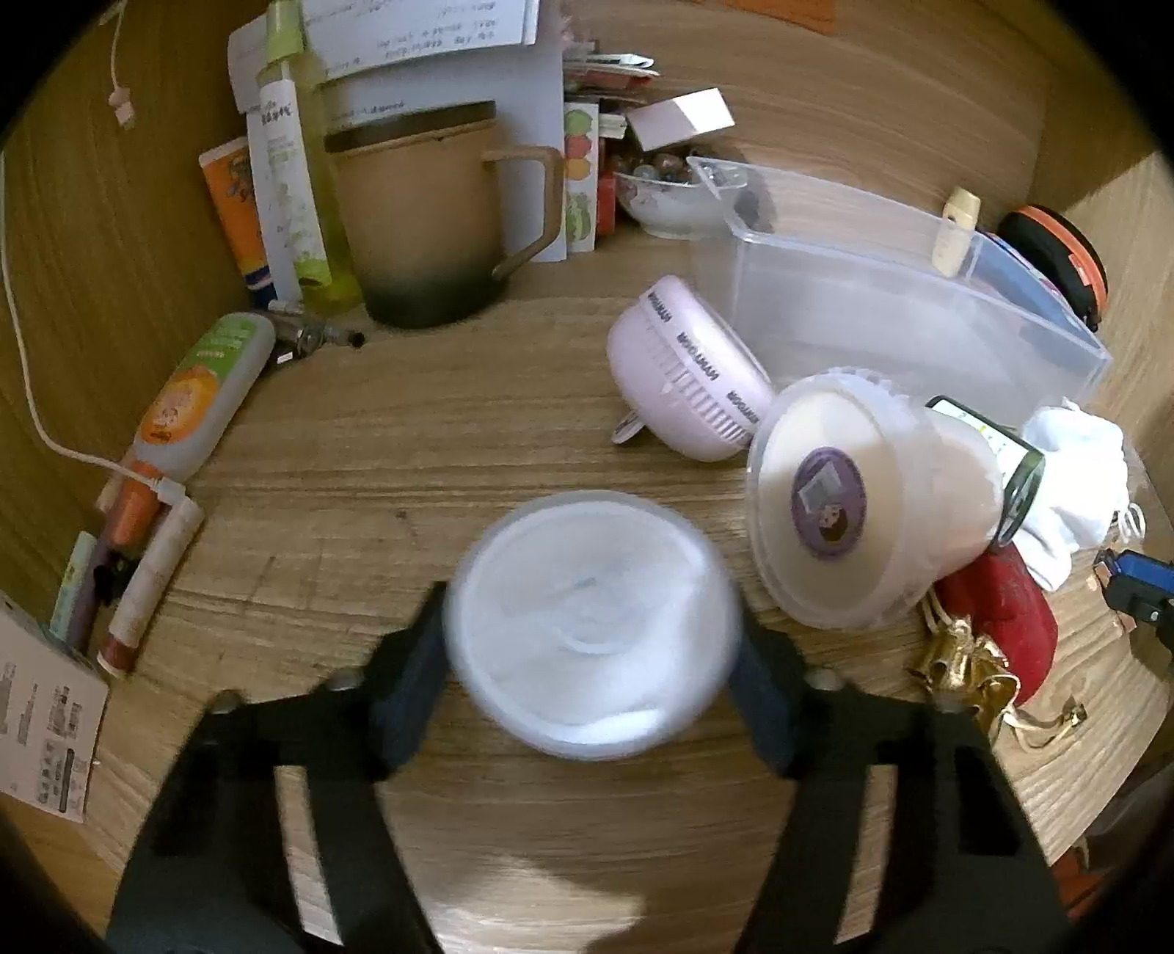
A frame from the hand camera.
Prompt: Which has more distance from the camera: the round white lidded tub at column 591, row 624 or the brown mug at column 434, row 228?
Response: brown mug

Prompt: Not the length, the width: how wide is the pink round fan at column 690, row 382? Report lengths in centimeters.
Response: 5.3

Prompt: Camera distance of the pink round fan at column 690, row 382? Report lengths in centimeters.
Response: 11.9

